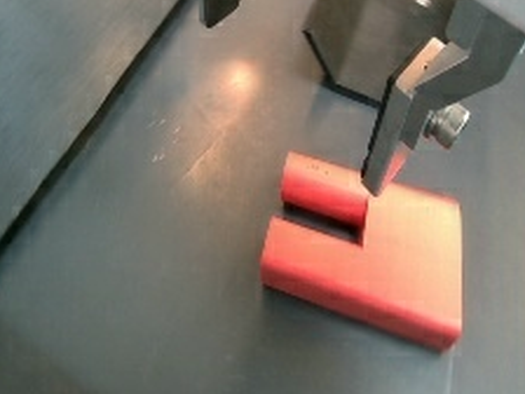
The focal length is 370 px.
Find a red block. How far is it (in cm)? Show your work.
Location: (404, 275)
Edges: (271, 224), (460, 278)
Span in the image = sqrt((460 - 271)**2 + (278 - 224)**2) = 197 px
Physical span ~ 9.9 cm
Distance from the camera = focal length * physical span / span in the image = 370 * 9.9 / 197 = 18.6 cm
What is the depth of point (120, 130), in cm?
26.3
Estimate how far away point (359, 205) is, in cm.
20.9
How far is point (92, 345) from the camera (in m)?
0.19
